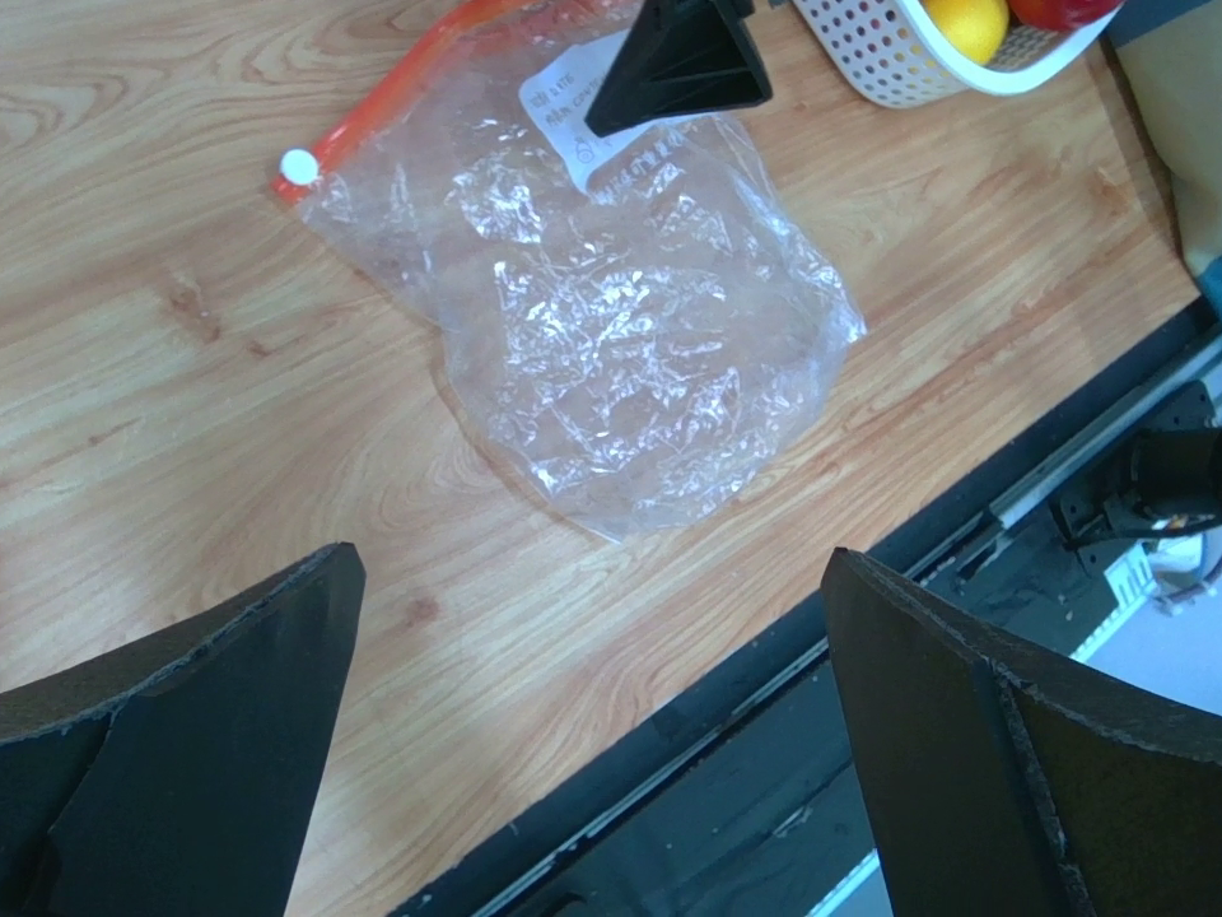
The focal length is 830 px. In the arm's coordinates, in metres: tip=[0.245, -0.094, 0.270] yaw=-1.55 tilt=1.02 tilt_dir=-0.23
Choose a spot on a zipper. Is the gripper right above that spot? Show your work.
Zipper: at (392, 96)
Going straight down, the gripper lands at: (378, 553)
Error right in the picture ≈ -0.004 m
Error up in the picture ≈ 0.221 m
Picture right, in the arm's axes = (cos(yaw), sin(yaw)) = (cos(-1.55), sin(-1.55)) = (0.021, -1.000)
Picture up, in the arm's axes = (-sin(yaw), cos(yaw)) = (1.000, 0.021)
Move = error right × picture right + error up × picture up = -0.004 × (0.021, -1.000) + 0.221 × (1.000, 0.021) = (0.221, 0.009) m
Target = tip + move = (0.245, -0.094) + (0.221, 0.009) = (0.466, -0.085) m
Distance to move = √(0.221² + 0.009²) = 0.221 m
Lined up (within 0.02 m)? 0.221 ≥ 0.02, so no
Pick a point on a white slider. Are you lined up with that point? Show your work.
White slider: at (295, 168)
Going straight down, the gripper lands at: (378, 553)
Error right in the picture ≈ -0.046 m
Error up in the picture ≈ 0.174 m
Picture right, in the arm's axes = (cos(yaw), sin(yaw)) = (cos(-1.55), sin(-1.55)) = (0.021, -1.000)
Picture up, in the arm's axes = (-sin(yaw), cos(yaw)) = (1.000, 0.021)
Move = error right × picture right + error up × picture up = -0.046 × (0.021, -1.000) + 0.174 × (1.000, 0.021) = (0.173, 0.050) m
Target = tip + move = (0.245, -0.094) + (0.173, 0.050) = (0.418, -0.044) m
Distance to move = √(0.173² + 0.050²) = 0.180 m
Lined up (within 0.02 m)? 0.180 ≥ 0.02, so no
